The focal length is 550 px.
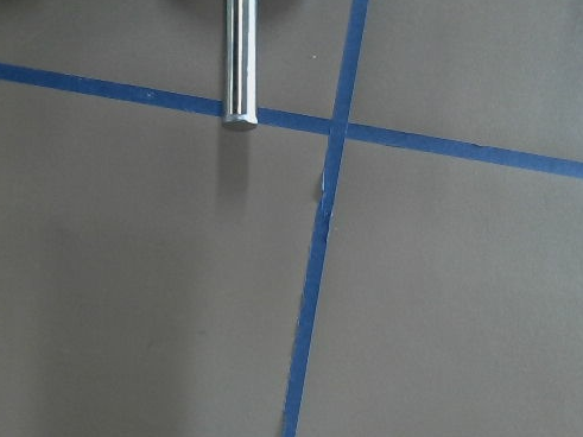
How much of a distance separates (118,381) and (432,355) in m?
0.193

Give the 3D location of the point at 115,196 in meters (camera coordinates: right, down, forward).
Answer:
(-0.106, -0.013, 0.329)

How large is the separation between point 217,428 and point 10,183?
0.636 ft

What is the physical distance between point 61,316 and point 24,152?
10.1cm

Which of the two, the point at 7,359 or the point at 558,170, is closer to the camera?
the point at 7,359

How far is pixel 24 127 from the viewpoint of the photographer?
1.070ft

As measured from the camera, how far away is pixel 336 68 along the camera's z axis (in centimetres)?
34.0

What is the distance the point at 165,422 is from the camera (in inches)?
12.94

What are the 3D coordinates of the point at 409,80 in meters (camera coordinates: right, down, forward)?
(0.072, -0.085, 0.343)

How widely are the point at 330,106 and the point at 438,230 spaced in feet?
0.334

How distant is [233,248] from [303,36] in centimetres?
13.7

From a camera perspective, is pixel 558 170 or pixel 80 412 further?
pixel 558 170

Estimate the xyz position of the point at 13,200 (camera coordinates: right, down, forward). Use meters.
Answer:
(-0.167, -0.011, 0.325)

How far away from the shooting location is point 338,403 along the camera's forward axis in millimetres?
336

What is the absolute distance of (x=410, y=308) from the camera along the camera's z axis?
34.0 centimetres

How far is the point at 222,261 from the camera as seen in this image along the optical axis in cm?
33.3

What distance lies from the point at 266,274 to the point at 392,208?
8.8 centimetres

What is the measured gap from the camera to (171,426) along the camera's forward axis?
0.329 meters

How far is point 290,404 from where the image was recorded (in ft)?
1.096

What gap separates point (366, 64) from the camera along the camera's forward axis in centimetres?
34.1
